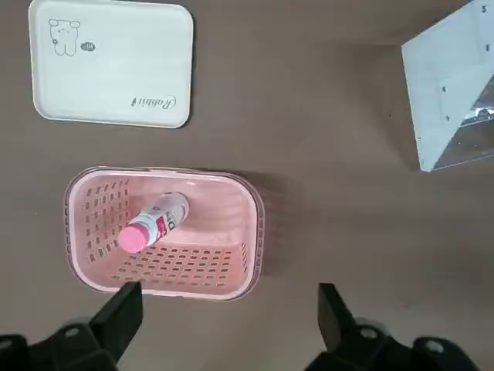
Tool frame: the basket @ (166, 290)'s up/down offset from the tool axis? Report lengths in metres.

down by 0.147 meters

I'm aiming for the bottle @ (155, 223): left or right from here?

left

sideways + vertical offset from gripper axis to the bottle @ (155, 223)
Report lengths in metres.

left by 0.136 meters, then down by 0.038 meters

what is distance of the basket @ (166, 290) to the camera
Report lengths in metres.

0.471 meters

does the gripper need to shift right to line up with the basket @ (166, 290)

no

